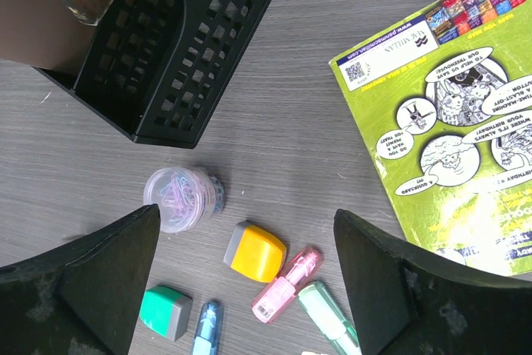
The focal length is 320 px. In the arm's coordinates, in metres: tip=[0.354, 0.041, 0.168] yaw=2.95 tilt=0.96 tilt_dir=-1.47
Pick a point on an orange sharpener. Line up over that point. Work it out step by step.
Orange sharpener: at (257, 251)
Going straight down, the gripper lands at: (311, 201)
Gap right in the image: about -0.045 m
Gap up in the image: about -0.045 m
Image right, in the arm's axes = (cos(yaw), sin(yaw)) = (cos(2.95), sin(2.95)) = (-0.982, 0.190)
Image up, in the arm's axes = (-sin(yaw), cos(yaw)) = (-0.190, -0.982)
Move = gap right * image right + gap up * image up = -0.045 * (-0.982, 0.190) + (-0.045) * (-0.190, -0.982) = (0.053, 0.036) m
Goal = tip + move = (0.354, 0.041) + (0.053, 0.036) = (0.407, 0.077) m
Length of the move = sqrt(0.053^2 + 0.036^2) = 0.064 m
Lined up to begin with (within 0.02 m)? 0.064 >= 0.02, so no
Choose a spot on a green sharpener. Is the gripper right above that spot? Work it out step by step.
Green sharpener: at (165, 311)
Going straight down, the gripper lands at: (311, 201)
Gap right in the image: about -0.148 m
Gap up in the image: about -0.117 m
Image right, in the arm's axes = (cos(yaw), sin(yaw)) = (cos(2.95), sin(2.95)) = (-0.982, 0.190)
Image up, in the arm's axes = (-sin(yaw), cos(yaw)) = (-0.190, -0.982)
Move = gap right * image right + gap up * image up = -0.148 * (-0.982, 0.190) + (-0.117) * (-0.190, -0.982) = (0.168, 0.087) m
Goal = tip + move = (0.354, 0.041) + (0.168, 0.087) = (0.522, 0.128) m
Length of the move = sqrt(0.168^2 + 0.087^2) = 0.189 m
Lined up (within 0.02 m)? 0.189 >= 0.02, so no
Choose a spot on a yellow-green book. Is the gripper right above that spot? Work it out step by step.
Yellow-green book: at (468, 126)
Going straight down, the gripper lands at: (311, 201)
Gap right in the image: about 0.117 m
Gap up in the image: about 0.057 m
Image right, in the arm's axes = (cos(yaw), sin(yaw)) = (cos(2.95), sin(2.95)) = (-0.982, 0.190)
Image up, in the arm's axes = (-sin(yaw), cos(yaw)) = (-0.190, -0.982)
Move = gap right * image right + gap up * image up = 0.117 * (-0.982, 0.190) + 0.057 * (-0.190, -0.982) = (-0.126, -0.034) m
Goal = tip + move = (0.354, 0.041) + (-0.126, -0.034) = (0.228, 0.007) m
Length of the move = sqrt((-0.126)^2 + (-0.034)^2) = 0.131 m
Lined up (within 0.02 m)? 0.131 >= 0.02, so no
